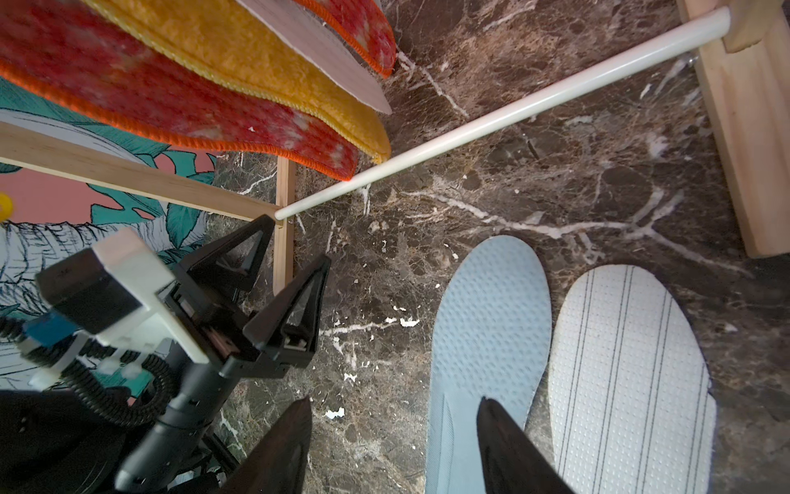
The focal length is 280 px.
Question: Suppose the white striped insole at column 623, row 368 slid a tiny bit left within the picture. Would its on-screen distance from the grey-blue insole at column 487, row 317 grow?
Answer: no

Question: Would pushing the grey-blue insole at column 487, row 317 toward the white striped insole at column 623, row 368 send it rightward in this image?
Answer: yes

